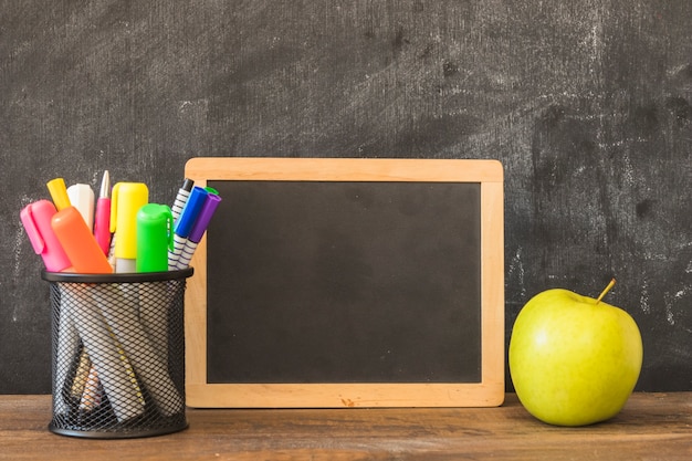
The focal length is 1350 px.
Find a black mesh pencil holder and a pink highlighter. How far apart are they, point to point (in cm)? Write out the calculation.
Black mesh pencil holder: at (118, 353), depth ≈ 81.6 cm
Pink highlighter: at (44, 234), depth ≈ 80.9 cm
Difference in the image plane ≈ 8.4 cm
Depth difference = 81.6 − 80.9 = 0.7 cm
Straight-line distance = √(difference in the image plane² + depth difference²) = √(8.4² + 0.7²) = 8.4 cm
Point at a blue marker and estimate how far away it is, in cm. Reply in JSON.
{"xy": [186, 223], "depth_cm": 83.3}
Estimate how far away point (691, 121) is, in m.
0.960
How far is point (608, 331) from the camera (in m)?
0.823
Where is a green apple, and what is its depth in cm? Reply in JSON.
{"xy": [574, 357], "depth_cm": 82.2}
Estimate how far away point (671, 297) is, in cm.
95.8
